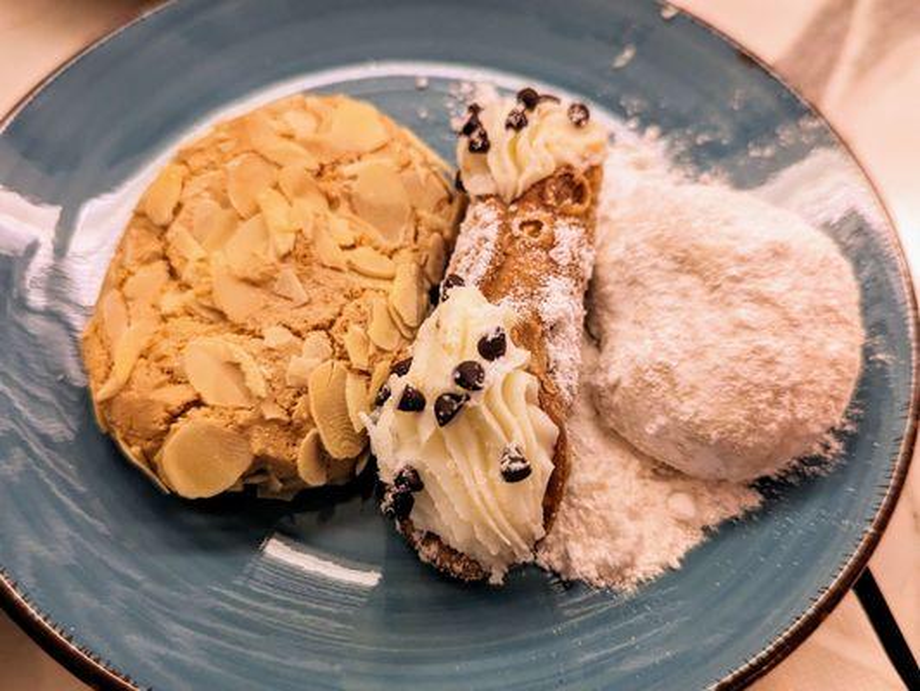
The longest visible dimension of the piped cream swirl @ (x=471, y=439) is fifty-two millimetres.
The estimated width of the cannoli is twenty-nine millimetres.
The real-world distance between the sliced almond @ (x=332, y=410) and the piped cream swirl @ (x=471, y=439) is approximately twenty-nine millimetres.
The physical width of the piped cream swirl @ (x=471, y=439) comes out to thirty-three millimetres.
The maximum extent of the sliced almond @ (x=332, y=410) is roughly eighteen millimetres.
